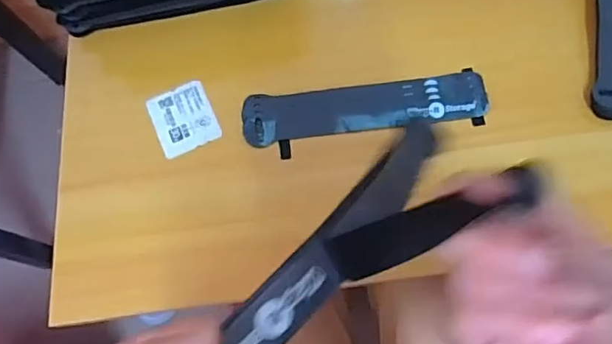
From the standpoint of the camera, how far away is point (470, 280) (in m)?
0.20

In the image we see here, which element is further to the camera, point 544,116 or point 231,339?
point 544,116

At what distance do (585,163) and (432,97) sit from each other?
133mm

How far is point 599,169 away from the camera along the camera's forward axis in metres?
0.41

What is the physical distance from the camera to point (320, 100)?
0.45 meters

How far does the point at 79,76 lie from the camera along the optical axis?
49.8cm

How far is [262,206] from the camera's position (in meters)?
0.42

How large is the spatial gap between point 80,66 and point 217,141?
0.510ft

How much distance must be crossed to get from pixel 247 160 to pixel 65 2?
198 millimetres

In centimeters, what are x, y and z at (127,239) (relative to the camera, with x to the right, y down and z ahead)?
(-13.5, 5.1, 42.7)

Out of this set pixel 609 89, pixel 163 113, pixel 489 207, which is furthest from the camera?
pixel 163 113

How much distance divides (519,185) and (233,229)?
26.3 cm

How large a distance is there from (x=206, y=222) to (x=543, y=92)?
0.30 metres

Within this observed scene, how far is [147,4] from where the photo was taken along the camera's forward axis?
472 mm

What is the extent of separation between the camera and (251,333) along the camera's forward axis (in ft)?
0.70

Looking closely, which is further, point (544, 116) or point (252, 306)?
point (544, 116)

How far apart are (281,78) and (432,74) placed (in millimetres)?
132

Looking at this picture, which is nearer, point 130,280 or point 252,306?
point 252,306

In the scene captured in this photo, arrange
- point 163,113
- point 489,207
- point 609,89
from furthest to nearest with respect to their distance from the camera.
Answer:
1. point 163,113
2. point 609,89
3. point 489,207

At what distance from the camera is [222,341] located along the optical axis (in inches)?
8.25

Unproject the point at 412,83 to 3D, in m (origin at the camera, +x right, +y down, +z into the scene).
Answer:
(0.091, -0.076, 0.449)

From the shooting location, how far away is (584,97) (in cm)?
43.0

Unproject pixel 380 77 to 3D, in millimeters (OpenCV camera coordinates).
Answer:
(65, -82, 457)
